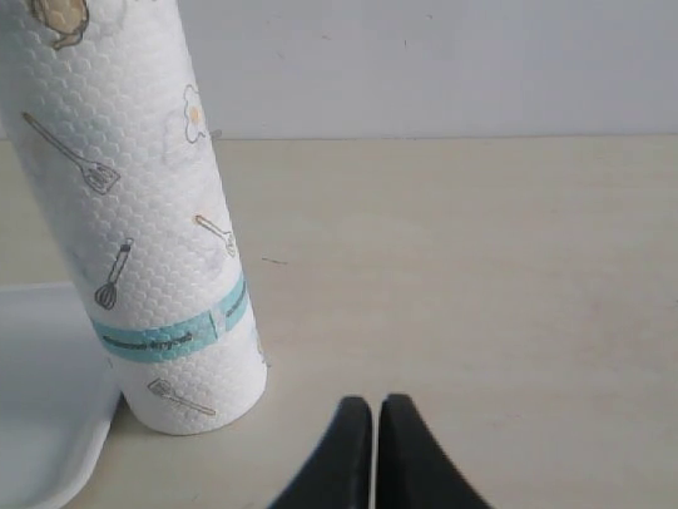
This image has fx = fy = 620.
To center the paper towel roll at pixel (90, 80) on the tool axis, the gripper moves 10.5 centimeters left and 5.9 centimeters up.
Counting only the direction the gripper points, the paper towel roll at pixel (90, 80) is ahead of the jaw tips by 14.0 centimeters.
